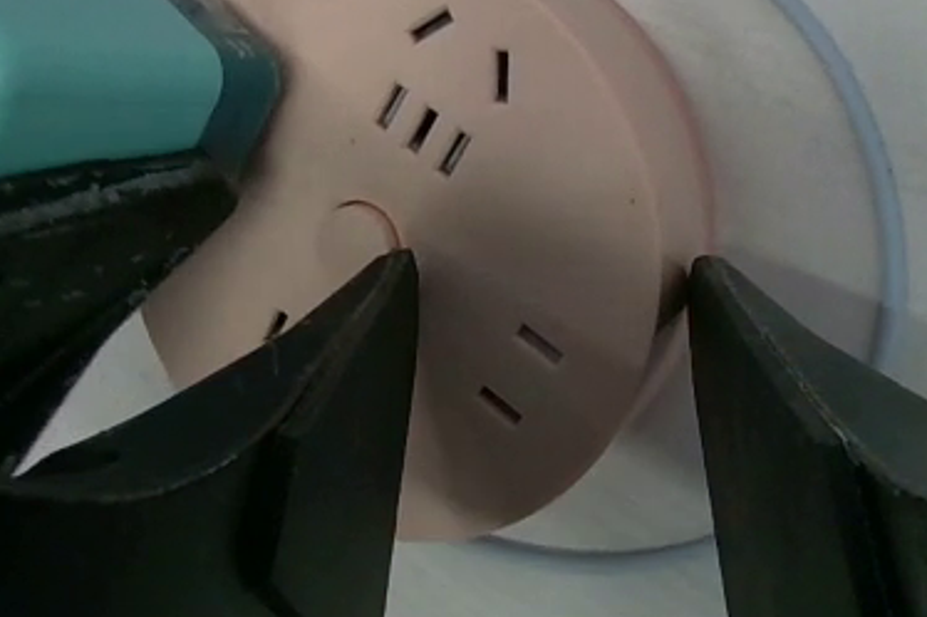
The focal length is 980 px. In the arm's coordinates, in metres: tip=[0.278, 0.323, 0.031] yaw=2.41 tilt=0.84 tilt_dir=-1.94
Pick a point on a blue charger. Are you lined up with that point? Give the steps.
Blue charger: at (13, 73)
Going straight down, the gripper lands at: (556, 281)
Error right in the image ≈ -0.046 m
Error up in the image ≈ 0.032 m
Image right, in the arm's axes = (cos(yaw), sin(yaw)) = (cos(2.41), sin(2.41)) = (-0.744, 0.668)
Image up, in the arm's axes = (-sin(yaw), cos(yaw)) = (-0.668, -0.744)
Move = error right · image right + error up · image up = -0.046 · (-0.744, 0.668) + 0.032 · (-0.668, -0.744) = (0.013, -0.055) m
Goal = tip + move = (0.278, 0.323) + (0.013, -0.055) = (0.291, 0.268) m
Distance to move = √(0.013² + (-0.055)²) = 0.057 m
Lined up (within 0.02 m)? 0.057 ≥ 0.02, so no
